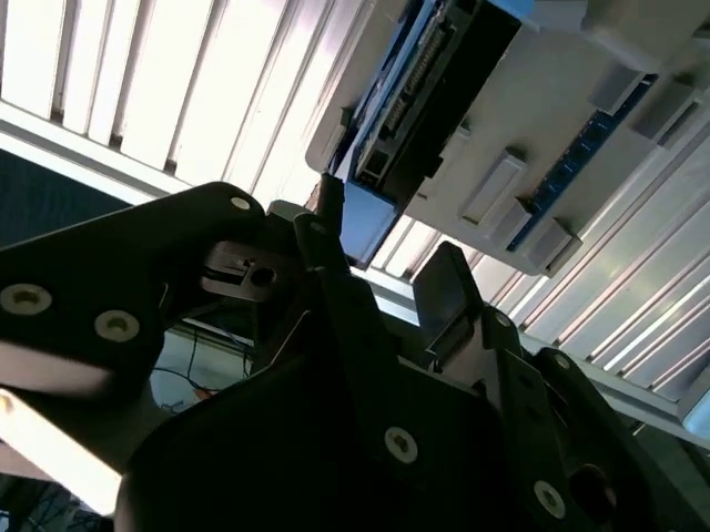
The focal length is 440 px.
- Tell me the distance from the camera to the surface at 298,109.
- 11.4 inches
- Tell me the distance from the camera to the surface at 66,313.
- 2.6 inches
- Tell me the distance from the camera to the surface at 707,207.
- 12.6 inches
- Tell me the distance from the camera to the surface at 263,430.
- 2.6 inches
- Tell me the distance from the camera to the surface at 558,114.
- 11.0 inches
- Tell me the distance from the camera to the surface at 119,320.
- 2.7 inches
